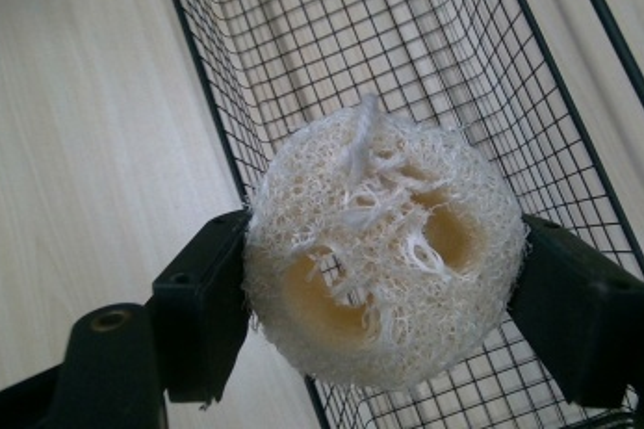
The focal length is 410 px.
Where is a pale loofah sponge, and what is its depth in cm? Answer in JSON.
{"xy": [385, 203], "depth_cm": 7.1}
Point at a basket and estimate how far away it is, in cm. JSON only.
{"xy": [437, 45], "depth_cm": 25.5}
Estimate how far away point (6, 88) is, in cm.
29.0
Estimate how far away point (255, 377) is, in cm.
25.3
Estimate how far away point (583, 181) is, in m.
0.234
